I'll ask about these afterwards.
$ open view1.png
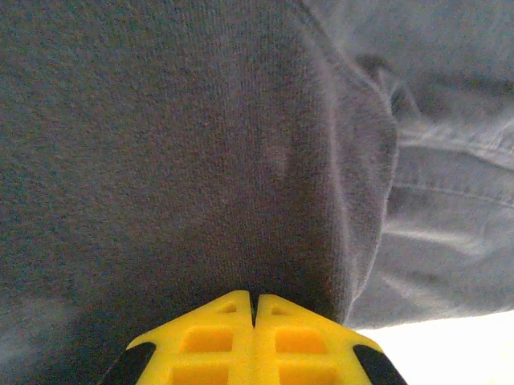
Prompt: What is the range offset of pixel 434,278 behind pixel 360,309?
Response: 2.8 cm

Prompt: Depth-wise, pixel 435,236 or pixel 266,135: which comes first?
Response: pixel 266,135

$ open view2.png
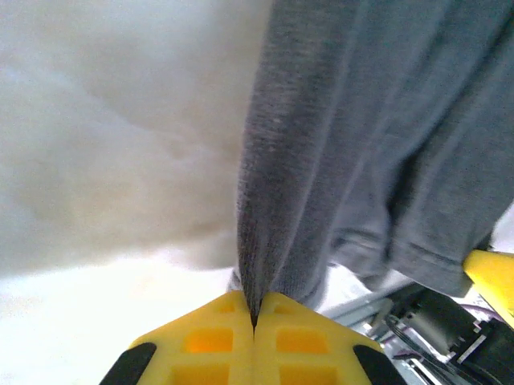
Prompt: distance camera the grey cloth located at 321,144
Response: 10.7 cm

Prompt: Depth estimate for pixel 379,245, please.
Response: 18.3 cm

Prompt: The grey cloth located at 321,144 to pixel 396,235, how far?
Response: 10.8 cm

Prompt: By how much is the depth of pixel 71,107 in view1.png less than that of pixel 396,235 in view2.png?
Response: 9.6 cm

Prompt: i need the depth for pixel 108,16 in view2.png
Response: 6.1 cm

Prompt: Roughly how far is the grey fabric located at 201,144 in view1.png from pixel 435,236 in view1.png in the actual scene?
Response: 14.8 cm

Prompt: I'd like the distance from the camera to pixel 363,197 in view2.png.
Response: 15.8 cm

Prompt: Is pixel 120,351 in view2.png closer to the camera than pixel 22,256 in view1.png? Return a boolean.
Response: false

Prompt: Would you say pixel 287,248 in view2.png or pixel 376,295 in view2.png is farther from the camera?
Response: pixel 376,295 in view2.png

